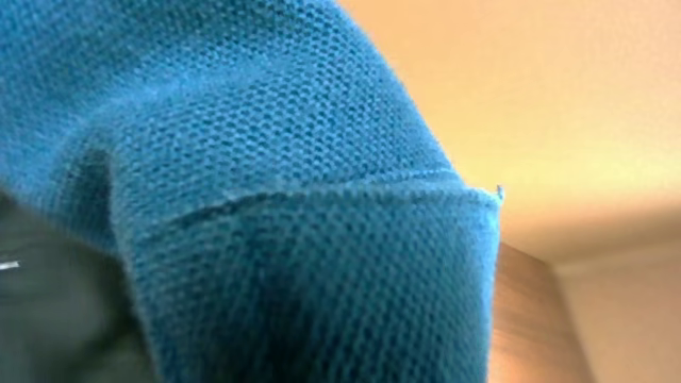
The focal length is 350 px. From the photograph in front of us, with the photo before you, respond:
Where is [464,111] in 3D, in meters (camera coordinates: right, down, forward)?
(0.184, -0.121, 0.513)

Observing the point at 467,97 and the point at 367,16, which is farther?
the point at 467,97

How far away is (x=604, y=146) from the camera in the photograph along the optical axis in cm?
58.0

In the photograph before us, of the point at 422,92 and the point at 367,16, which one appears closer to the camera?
the point at 367,16

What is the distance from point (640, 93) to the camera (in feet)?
1.572

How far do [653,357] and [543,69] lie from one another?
909mm

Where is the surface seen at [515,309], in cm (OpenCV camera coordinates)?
(41.0, 27.5, 80.6)

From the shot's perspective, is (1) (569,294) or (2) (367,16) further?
(1) (569,294)

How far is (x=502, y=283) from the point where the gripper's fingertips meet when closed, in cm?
84.1

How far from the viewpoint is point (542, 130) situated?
54.7 cm

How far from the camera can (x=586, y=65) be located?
17.31 inches

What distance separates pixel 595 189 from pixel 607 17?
0.430 metres

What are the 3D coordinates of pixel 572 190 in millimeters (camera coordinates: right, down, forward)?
(475, -3, 701)

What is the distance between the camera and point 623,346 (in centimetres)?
92.2

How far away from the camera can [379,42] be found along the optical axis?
414mm

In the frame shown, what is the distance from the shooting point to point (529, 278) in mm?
924

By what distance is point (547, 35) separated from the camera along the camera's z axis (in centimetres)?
40.5

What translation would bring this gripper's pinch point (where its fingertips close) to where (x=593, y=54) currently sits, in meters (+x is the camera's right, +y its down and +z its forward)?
(0.317, -0.206, 0.332)

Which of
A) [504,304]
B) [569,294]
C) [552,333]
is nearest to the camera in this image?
[504,304]

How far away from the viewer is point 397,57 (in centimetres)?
43.3

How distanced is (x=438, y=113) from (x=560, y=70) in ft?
0.530

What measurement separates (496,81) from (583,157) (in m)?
0.277

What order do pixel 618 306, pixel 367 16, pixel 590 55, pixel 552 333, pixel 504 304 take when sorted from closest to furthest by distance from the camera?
pixel 367 16, pixel 590 55, pixel 504 304, pixel 552 333, pixel 618 306

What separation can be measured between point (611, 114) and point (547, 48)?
0.191 meters

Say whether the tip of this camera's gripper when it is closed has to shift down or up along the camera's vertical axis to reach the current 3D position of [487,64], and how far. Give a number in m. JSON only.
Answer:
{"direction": "up", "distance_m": 0.198}

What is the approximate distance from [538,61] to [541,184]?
324mm
